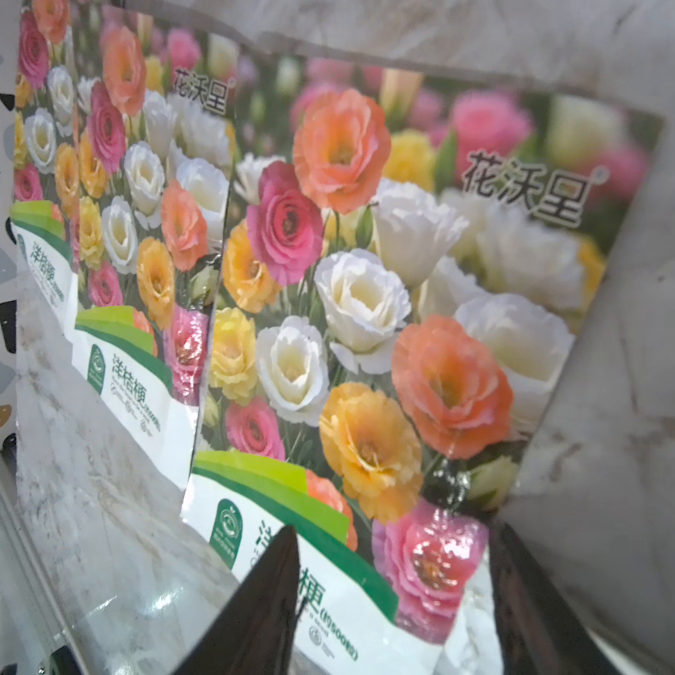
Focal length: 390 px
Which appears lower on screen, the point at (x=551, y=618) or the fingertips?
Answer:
The point at (x=551, y=618).
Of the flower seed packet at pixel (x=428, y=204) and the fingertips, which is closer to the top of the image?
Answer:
The flower seed packet at pixel (x=428, y=204).
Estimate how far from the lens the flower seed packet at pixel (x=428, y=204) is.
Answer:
0.096 m.
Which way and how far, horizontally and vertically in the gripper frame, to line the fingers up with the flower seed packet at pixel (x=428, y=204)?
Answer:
Right: 0.007 m and up: 0.068 m.
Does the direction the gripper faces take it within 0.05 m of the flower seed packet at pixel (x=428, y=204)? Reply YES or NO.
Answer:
NO.
